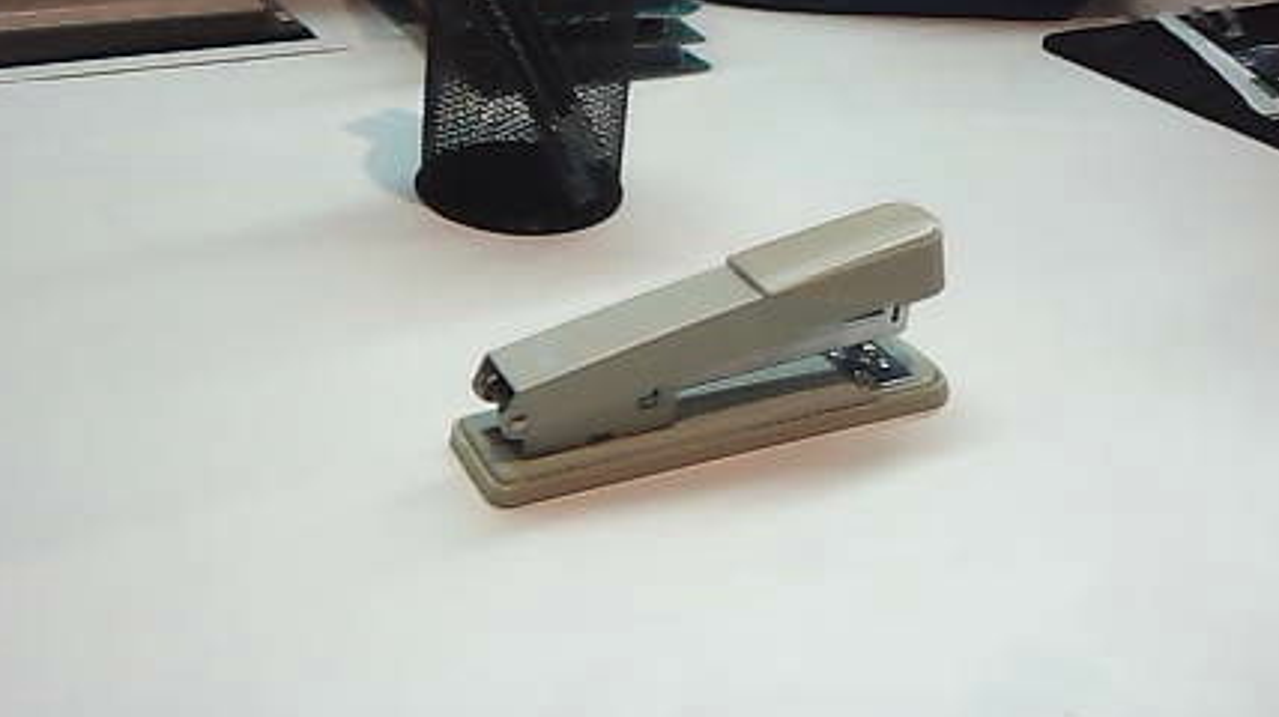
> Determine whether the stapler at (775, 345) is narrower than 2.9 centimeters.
No
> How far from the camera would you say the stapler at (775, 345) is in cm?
39.3 centimeters
